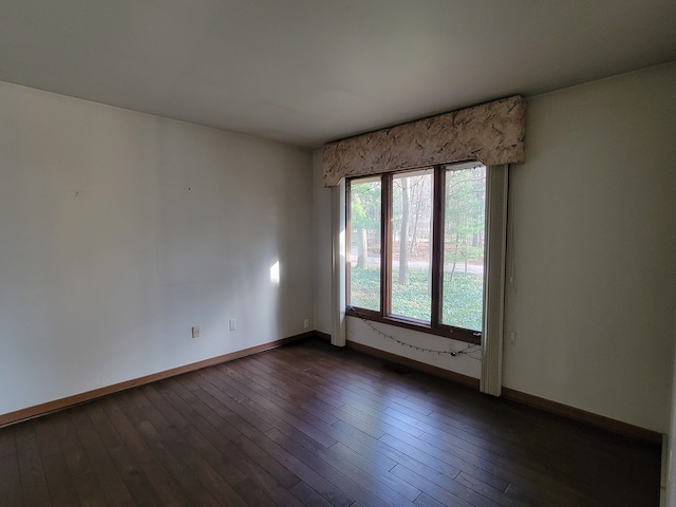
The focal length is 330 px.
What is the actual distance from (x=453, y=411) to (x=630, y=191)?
2.11 meters

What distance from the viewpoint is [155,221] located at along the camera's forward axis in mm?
3215

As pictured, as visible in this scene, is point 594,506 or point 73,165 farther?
point 73,165

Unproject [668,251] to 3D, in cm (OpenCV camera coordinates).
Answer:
(225, -1, 224)

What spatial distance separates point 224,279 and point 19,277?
1680 millimetres

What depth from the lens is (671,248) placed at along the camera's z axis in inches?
87.9

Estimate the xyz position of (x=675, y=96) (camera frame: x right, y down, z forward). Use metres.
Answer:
(2.24, -1.04, 2.19)

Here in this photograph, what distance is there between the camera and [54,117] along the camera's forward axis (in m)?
2.65

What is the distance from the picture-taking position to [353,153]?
3.90 meters

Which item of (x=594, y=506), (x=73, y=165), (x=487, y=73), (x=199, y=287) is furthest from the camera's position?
(x=199, y=287)

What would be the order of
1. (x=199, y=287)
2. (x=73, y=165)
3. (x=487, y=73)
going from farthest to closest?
1. (x=199, y=287)
2. (x=73, y=165)
3. (x=487, y=73)

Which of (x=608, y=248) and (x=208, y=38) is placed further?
(x=608, y=248)

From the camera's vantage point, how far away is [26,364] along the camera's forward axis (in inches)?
102

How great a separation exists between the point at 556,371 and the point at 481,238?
4.11ft

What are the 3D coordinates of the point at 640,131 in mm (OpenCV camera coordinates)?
(2124, -856, 2311)

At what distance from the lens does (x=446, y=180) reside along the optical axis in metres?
3.32

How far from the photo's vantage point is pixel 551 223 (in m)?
2.68

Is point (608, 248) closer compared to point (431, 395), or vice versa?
point (608, 248)

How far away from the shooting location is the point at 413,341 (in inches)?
141

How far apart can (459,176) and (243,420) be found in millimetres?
2902

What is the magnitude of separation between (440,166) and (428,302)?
142cm

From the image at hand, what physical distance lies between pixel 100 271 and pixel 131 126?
136cm

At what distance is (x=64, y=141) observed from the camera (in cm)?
271
